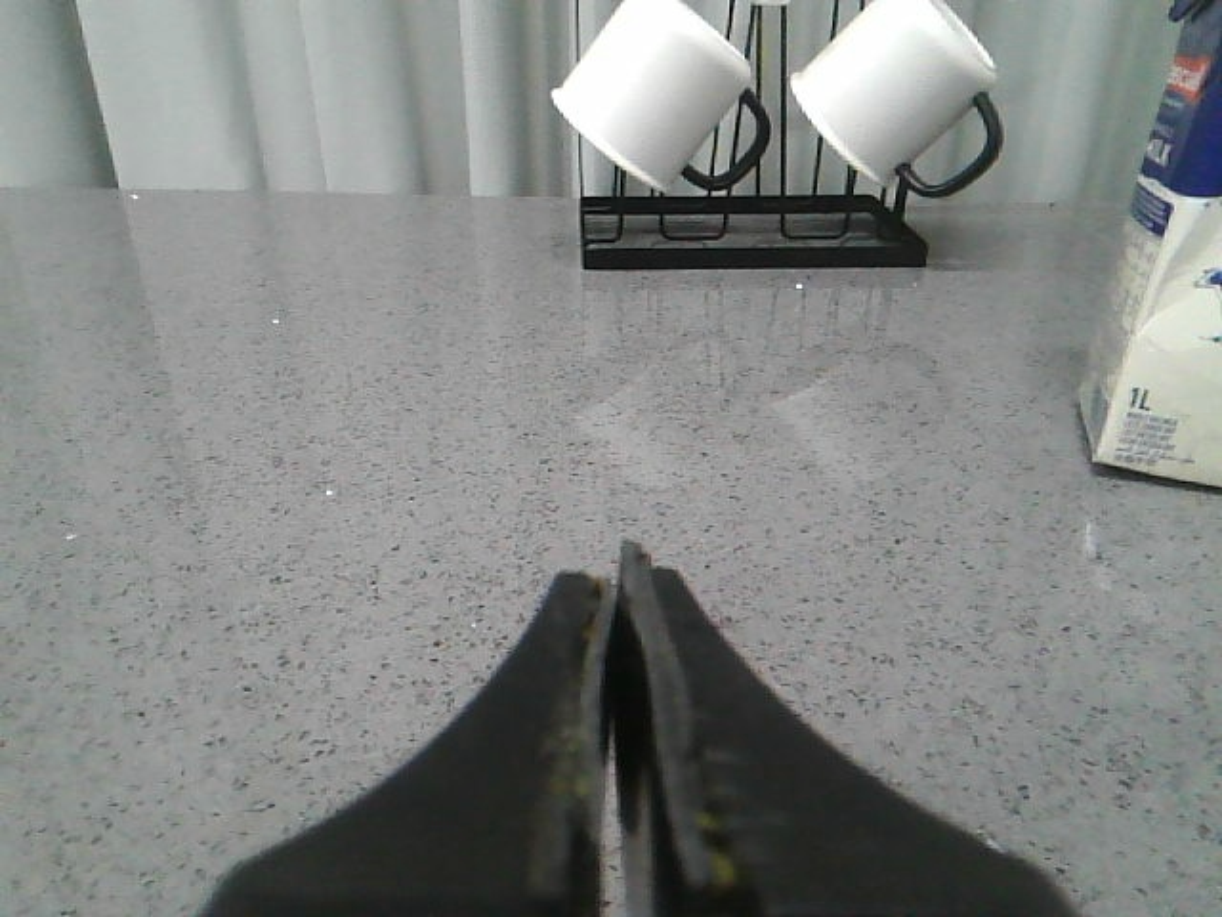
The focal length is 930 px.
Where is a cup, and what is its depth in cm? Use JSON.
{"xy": [659, 77], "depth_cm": 52.0}
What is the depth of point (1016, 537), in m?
0.343
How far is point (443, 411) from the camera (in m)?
0.431
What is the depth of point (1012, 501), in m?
0.364
